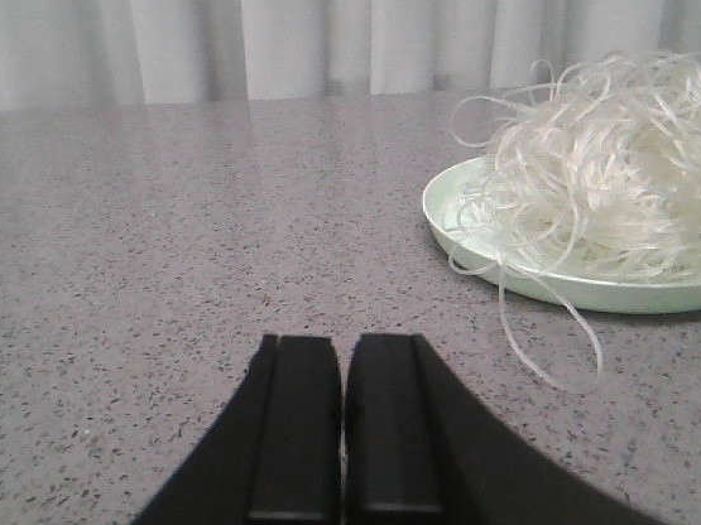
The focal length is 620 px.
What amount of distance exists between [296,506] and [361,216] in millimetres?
322

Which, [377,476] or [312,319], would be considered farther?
[312,319]

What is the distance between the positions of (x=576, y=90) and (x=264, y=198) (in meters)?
0.208

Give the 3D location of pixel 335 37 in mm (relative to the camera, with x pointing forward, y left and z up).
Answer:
(697, 17, 257)

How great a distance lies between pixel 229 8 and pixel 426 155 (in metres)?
0.333

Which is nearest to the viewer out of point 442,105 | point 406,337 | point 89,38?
point 406,337

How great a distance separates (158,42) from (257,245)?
41.3 centimetres

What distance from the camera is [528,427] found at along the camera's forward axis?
22.0 cm

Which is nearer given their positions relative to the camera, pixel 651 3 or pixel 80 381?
pixel 80 381

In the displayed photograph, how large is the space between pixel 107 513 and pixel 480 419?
153 millimetres

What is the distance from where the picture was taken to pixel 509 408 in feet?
0.750

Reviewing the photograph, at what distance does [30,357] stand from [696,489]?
10.03 inches

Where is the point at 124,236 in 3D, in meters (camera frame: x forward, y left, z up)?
(0.376, 0.137, 0.016)

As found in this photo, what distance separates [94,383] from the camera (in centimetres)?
25.1

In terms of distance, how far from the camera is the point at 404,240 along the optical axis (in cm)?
35.6

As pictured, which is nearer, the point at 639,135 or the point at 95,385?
the point at 95,385

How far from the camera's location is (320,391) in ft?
0.316

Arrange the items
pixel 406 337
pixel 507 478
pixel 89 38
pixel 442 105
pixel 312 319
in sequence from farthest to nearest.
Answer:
1. pixel 89 38
2. pixel 442 105
3. pixel 312 319
4. pixel 406 337
5. pixel 507 478

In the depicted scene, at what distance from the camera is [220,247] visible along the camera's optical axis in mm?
356

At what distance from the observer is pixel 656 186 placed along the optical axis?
279 mm

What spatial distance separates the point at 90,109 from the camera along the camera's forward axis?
67.7 centimetres

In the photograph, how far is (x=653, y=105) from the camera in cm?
29.5

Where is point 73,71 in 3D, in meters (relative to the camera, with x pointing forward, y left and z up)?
(0.704, 0.317, 0.220)
